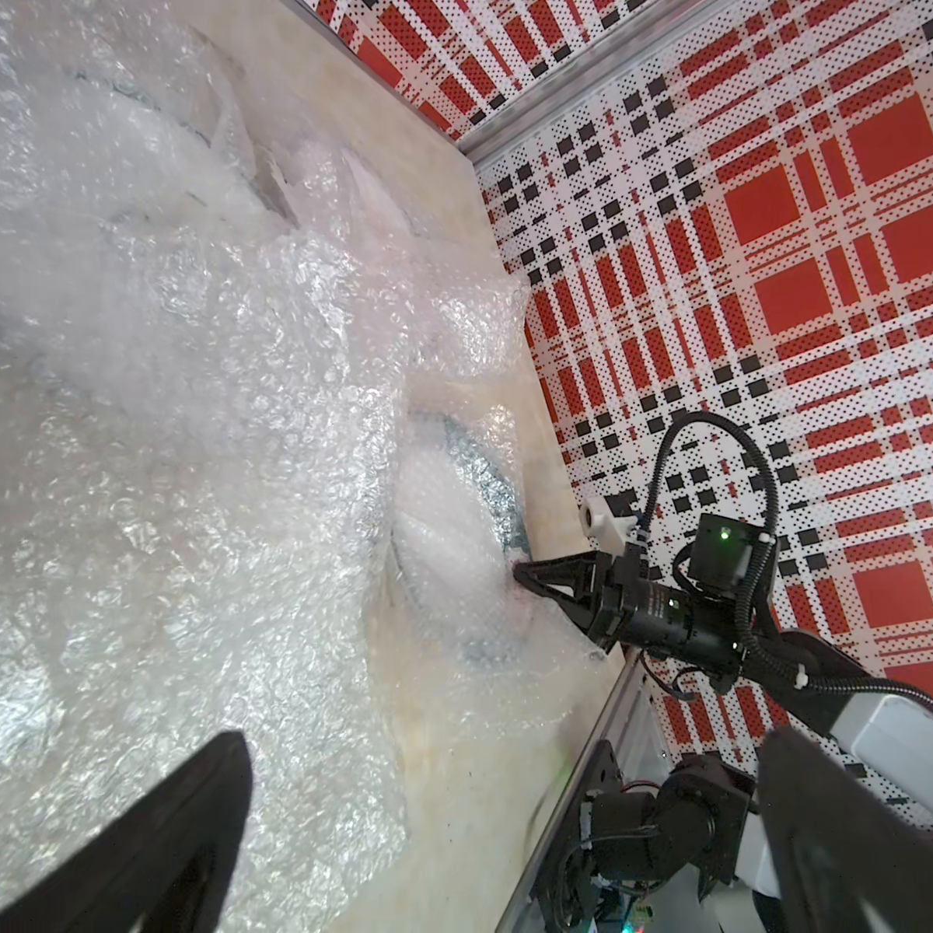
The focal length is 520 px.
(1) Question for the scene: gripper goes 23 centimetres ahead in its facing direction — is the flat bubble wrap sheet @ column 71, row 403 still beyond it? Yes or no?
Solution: No
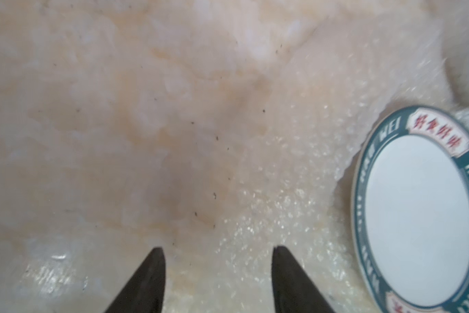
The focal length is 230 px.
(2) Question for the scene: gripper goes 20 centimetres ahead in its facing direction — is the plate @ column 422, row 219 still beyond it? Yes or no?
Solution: No
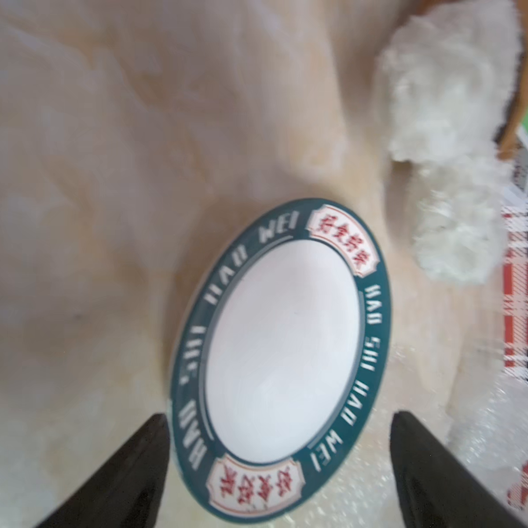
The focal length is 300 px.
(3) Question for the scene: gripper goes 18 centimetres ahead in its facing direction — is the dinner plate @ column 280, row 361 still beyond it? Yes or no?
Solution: No
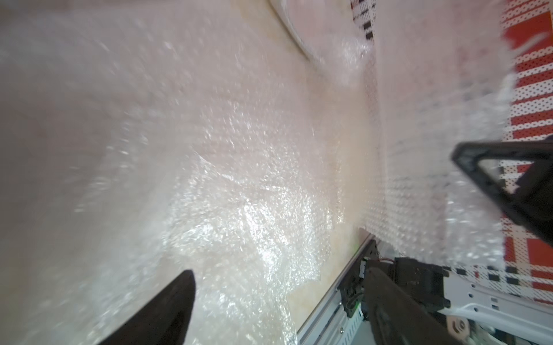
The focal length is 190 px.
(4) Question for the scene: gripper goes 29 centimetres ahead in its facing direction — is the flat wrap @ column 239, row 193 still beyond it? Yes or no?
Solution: No
